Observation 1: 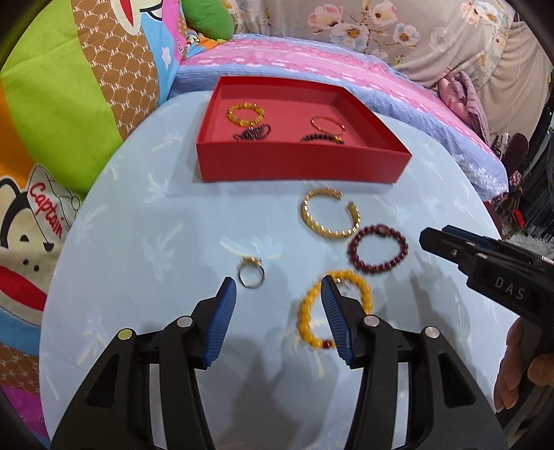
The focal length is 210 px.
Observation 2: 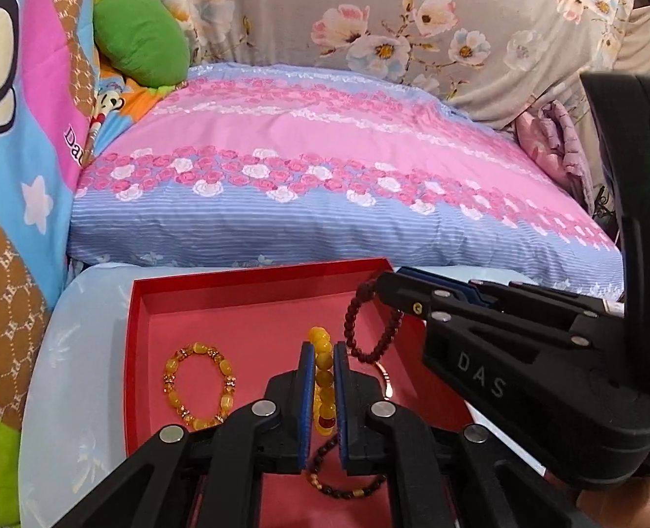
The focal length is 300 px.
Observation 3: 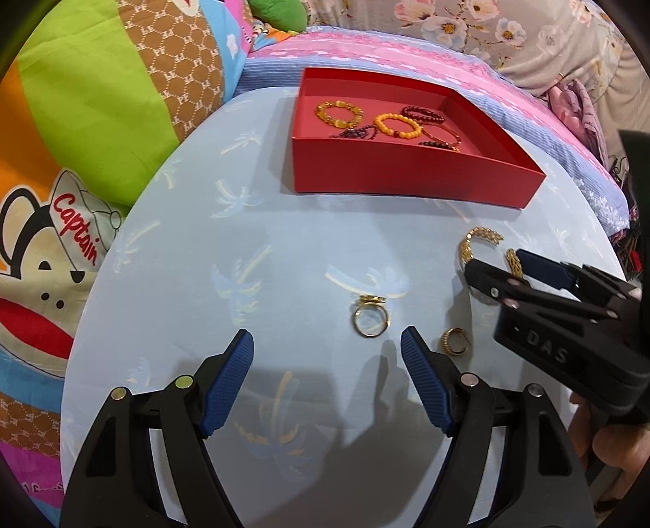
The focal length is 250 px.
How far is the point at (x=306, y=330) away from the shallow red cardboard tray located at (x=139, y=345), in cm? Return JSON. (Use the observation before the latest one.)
{"result_cm": 15.0}

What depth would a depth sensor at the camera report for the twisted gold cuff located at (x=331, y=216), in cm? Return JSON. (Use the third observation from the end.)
{"result_cm": 20.5}

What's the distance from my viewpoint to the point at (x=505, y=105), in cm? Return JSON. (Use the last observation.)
{"result_cm": 37.2}

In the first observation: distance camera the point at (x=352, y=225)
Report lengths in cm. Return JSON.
{"result_cm": 20.2}

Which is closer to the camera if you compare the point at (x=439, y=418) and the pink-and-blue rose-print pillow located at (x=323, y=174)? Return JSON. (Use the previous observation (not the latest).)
{"result": "point at (x=439, y=418)"}

